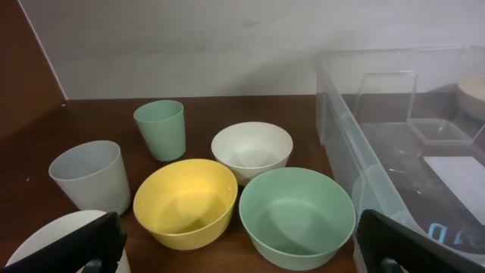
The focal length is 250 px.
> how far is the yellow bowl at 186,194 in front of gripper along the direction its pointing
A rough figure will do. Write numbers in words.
eighteen centimetres
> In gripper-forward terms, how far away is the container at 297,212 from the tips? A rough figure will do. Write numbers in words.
sixteen centimetres
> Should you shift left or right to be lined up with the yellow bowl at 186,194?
left
